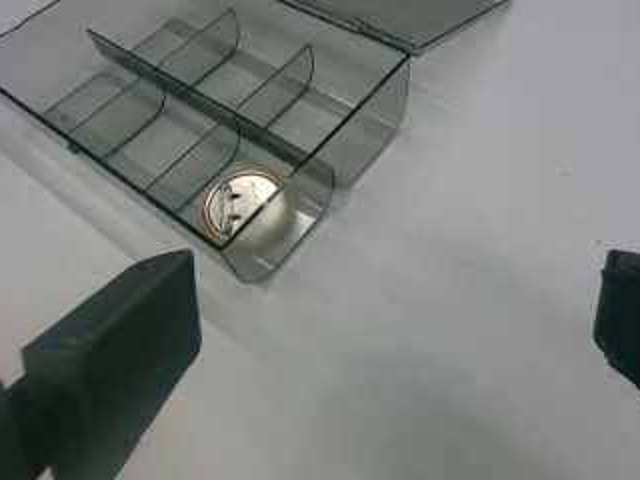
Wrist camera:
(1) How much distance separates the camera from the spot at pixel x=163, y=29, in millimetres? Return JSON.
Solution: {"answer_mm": 292}
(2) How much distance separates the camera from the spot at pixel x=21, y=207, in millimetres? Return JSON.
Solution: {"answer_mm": 234}
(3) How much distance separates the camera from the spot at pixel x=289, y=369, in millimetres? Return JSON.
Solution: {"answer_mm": 175}
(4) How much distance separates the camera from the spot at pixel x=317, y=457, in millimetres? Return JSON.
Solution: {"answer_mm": 158}
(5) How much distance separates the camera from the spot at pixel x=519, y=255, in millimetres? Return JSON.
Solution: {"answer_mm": 185}
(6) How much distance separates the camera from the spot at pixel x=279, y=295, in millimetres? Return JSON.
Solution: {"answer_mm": 191}
